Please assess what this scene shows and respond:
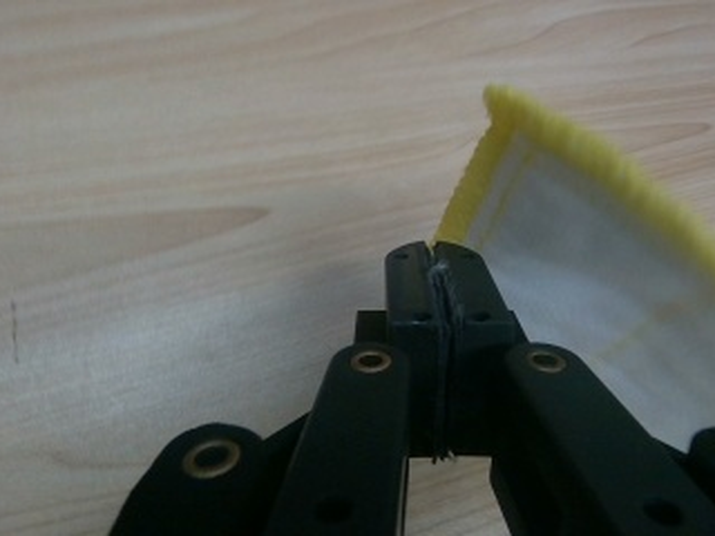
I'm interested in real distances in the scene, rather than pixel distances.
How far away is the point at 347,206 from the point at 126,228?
0.197ft

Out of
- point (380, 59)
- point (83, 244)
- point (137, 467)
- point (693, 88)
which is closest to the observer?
point (137, 467)

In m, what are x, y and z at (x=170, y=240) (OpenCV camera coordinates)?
(-0.049, -0.007, 0.132)

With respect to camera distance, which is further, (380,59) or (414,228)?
(380,59)

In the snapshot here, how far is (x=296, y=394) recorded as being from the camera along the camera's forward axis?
0.118 metres

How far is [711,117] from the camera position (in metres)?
0.187

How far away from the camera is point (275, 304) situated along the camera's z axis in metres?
0.128

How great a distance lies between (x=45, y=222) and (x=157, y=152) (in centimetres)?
3.4

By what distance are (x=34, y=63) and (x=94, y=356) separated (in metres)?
0.097

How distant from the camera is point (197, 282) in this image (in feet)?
0.418

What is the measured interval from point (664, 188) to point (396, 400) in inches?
5.92

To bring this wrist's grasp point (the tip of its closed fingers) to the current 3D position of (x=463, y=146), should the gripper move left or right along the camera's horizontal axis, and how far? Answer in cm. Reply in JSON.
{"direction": "right", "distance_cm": 2.0}

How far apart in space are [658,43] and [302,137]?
168 millimetres

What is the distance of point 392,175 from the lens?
15.2 centimetres

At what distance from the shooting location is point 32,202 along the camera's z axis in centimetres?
13.2

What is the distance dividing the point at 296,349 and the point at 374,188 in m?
0.055

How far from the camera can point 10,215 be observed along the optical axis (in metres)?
0.129

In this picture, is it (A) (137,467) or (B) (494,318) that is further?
(A) (137,467)

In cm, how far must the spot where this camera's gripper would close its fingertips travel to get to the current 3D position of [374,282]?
2.6

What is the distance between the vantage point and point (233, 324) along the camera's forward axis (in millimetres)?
124

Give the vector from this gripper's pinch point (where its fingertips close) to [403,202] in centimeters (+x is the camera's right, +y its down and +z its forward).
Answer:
(-0.2, -2.2, 3.7)

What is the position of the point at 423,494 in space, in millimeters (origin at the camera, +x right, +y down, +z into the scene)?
(15, 53, 111)

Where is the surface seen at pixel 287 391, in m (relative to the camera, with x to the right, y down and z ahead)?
(-0.017, 0.030, 0.118)

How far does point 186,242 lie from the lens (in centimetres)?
13.2

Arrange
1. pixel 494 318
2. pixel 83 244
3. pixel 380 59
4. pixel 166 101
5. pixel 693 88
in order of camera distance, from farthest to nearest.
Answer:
pixel 693 88, pixel 380 59, pixel 166 101, pixel 83 244, pixel 494 318

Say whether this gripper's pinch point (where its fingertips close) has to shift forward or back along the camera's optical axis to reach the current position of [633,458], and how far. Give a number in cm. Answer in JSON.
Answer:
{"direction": "back", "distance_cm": 5.9}

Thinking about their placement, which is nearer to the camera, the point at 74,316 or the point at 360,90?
the point at 74,316
